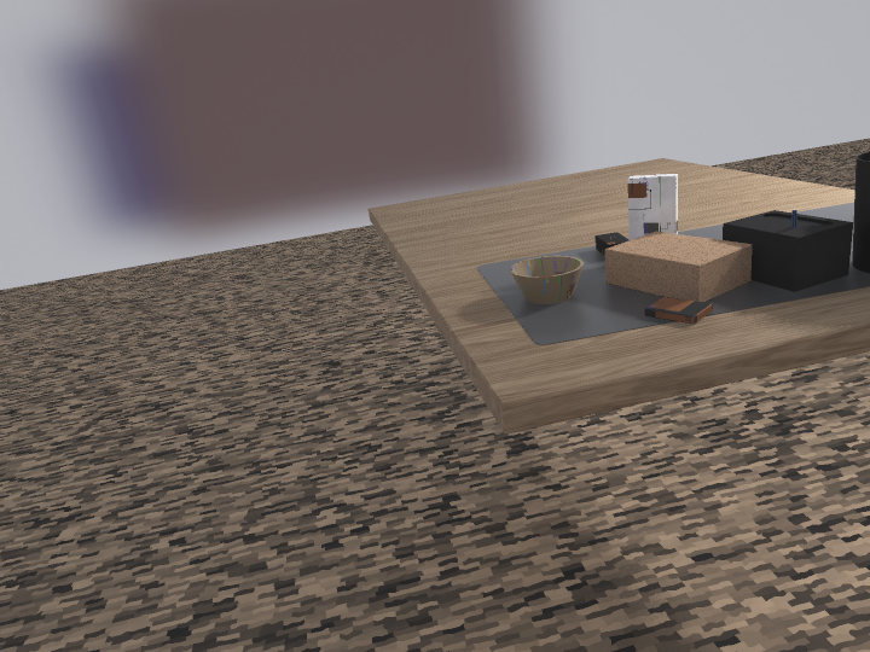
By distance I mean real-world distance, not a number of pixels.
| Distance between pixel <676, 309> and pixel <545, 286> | 14.0 cm |
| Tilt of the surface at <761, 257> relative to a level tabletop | 90° |
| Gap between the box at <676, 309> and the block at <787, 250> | 9.5 cm |
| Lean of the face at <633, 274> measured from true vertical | 0° |
